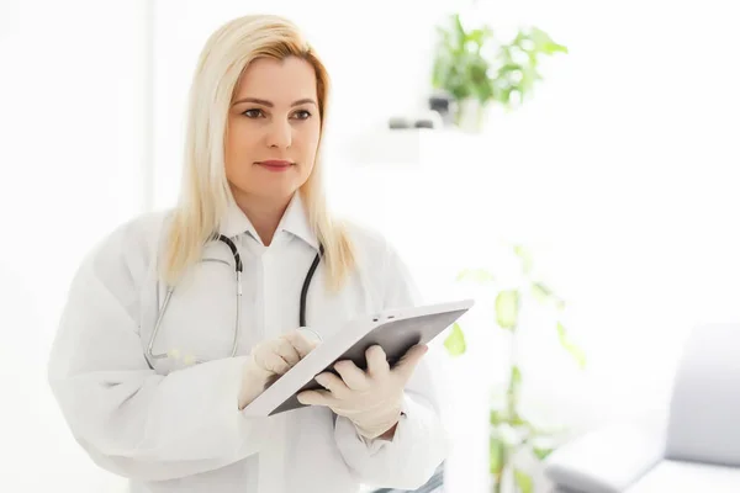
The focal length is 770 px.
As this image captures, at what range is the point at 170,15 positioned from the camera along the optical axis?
5.21 ft

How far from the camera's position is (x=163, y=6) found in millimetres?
1563

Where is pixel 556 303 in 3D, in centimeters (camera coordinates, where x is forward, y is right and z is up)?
(279, 68, -21)

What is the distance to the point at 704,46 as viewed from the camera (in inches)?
110

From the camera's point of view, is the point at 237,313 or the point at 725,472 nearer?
the point at 237,313

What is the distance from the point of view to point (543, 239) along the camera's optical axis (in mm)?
3076

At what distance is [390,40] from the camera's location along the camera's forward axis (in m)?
2.56

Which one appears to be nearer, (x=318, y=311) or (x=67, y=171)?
(x=318, y=311)

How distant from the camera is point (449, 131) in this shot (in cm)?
248

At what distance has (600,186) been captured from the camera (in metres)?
2.98

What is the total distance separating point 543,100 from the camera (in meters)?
3.08

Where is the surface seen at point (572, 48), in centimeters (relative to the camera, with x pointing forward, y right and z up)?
(302, 80, 78)

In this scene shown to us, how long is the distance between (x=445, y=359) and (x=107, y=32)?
1.45m

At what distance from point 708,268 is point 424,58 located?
50.9 inches

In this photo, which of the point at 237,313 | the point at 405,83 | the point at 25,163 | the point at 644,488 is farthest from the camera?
the point at 405,83

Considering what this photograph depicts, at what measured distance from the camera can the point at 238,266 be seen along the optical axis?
1082 mm

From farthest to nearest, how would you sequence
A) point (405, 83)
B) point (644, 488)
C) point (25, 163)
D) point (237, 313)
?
point (405, 83) > point (644, 488) > point (25, 163) > point (237, 313)

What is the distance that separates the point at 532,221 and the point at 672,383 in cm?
82

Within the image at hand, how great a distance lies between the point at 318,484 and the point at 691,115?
231cm

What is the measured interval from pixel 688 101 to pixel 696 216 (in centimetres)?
43

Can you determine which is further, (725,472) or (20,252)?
(725,472)

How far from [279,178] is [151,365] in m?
0.32

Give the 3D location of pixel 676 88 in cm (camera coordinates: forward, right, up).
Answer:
(286, 114, 59)
